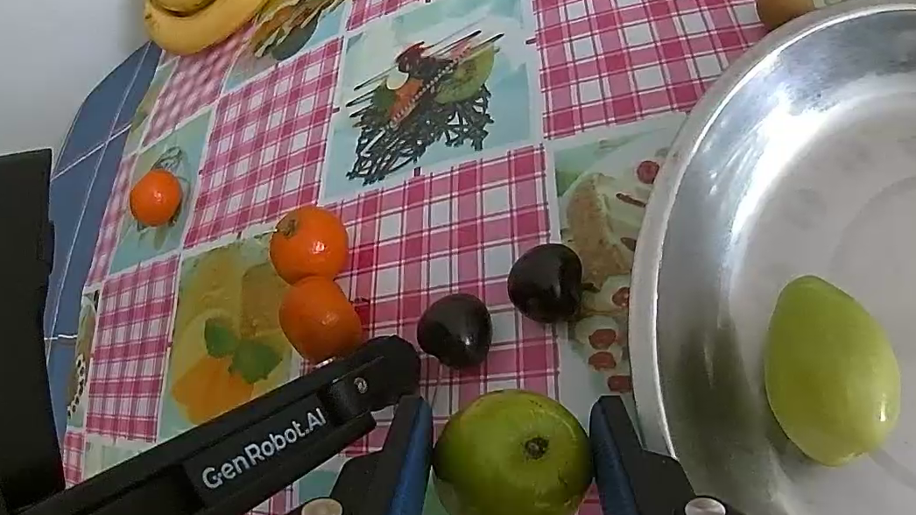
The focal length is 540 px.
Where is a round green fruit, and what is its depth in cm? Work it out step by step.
Position in the image: (510, 456)
Edge pixels: (445, 424), (577, 505)
Apparent size = √((577 - 445)² + (505 - 424)²) = 155 px
True size ≈ 3.2 cm
Depth = focal length × true size / apparent size = 540 × 3.2 / 155 = 11.1 cm
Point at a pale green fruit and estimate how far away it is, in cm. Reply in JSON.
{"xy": [831, 365], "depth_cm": 12.2}
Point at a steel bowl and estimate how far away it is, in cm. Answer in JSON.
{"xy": [913, 151], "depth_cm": 15.6}
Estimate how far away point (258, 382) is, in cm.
24.3
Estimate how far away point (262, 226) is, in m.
0.281
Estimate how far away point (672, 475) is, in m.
0.088
